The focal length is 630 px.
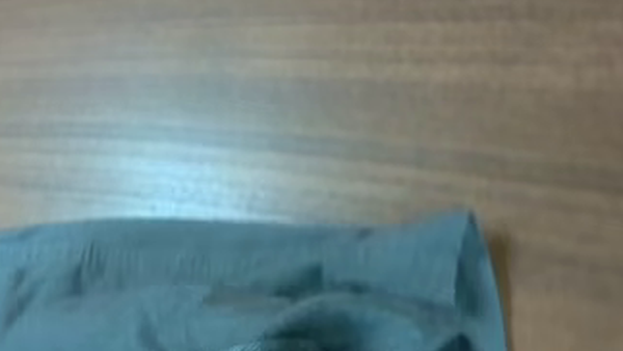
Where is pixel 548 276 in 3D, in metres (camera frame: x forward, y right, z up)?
(0.312, 0.114, -0.049)

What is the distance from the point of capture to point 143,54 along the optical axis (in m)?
0.470

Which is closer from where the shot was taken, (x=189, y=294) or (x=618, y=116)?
(x=618, y=116)

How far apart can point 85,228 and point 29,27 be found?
0.217 metres

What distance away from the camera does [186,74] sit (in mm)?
446

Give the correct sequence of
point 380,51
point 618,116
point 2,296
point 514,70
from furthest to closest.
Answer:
point 2,296 > point 380,51 > point 514,70 > point 618,116

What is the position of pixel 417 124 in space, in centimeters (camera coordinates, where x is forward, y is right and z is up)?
(36.5, 6.0, 2.9)

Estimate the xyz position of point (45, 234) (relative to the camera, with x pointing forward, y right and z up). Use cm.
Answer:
(44.4, -19.6, -4.3)

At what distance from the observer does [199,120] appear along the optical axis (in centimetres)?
42.7

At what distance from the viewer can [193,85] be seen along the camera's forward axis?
0.440 m

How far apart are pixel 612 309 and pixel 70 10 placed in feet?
1.502

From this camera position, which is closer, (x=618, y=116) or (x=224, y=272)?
(x=618, y=116)

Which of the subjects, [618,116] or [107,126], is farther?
[107,126]

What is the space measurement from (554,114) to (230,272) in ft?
0.647

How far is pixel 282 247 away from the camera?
362 millimetres

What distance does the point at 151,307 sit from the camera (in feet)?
1.264

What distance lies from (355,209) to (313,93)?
0.084m

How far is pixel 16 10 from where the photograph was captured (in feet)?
1.811

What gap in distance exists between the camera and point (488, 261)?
311 mm

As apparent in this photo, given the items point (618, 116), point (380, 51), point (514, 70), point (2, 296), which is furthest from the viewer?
point (2, 296)

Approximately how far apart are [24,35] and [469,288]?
0.438 meters

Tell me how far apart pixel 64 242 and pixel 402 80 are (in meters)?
0.256

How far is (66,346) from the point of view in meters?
0.400
